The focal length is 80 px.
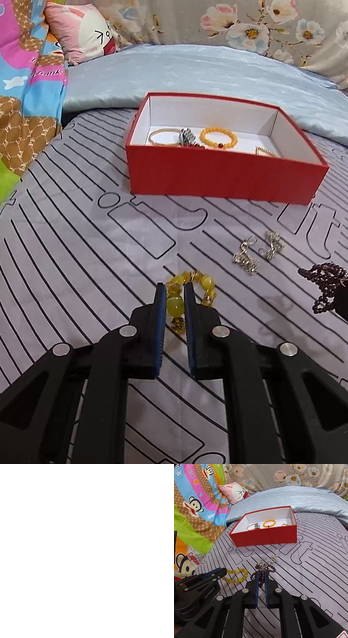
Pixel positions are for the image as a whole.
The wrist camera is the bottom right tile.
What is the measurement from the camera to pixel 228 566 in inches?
10.44

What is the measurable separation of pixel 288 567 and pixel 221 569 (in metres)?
0.163

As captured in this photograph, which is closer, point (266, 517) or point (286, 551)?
point (286, 551)

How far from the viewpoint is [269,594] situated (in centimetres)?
6.7

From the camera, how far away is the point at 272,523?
373 millimetres

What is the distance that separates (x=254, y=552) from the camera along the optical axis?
0.274 m

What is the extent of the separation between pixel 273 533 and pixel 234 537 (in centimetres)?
13.8

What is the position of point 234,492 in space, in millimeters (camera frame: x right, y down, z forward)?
(-323, -724, 796)

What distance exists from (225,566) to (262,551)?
0.458ft

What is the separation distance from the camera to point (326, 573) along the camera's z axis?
15.3 cm

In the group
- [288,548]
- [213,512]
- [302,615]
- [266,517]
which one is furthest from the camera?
[213,512]

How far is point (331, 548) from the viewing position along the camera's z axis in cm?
19.1

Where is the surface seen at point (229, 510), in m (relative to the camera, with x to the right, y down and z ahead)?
(-0.294, -0.385, 0.669)

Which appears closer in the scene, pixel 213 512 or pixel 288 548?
pixel 288 548

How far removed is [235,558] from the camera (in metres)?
0.281

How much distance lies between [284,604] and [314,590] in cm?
14.5

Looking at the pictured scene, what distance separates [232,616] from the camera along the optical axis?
0.041 meters

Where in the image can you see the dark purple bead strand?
(262, 573)
